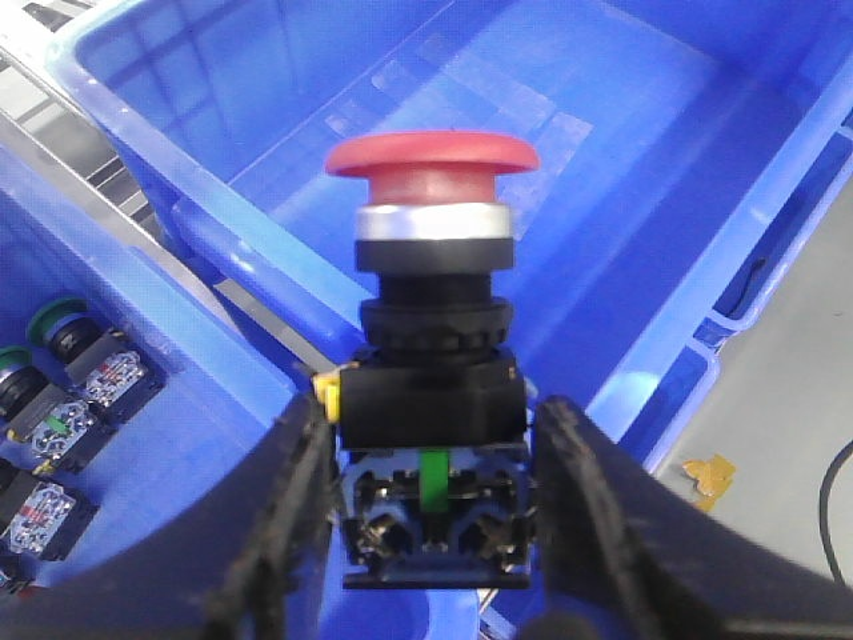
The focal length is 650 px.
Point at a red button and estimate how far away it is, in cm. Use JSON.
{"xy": [433, 156], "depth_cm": 10.4}
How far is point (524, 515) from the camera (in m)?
0.110
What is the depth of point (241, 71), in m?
0.419
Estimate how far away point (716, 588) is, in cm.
6.1
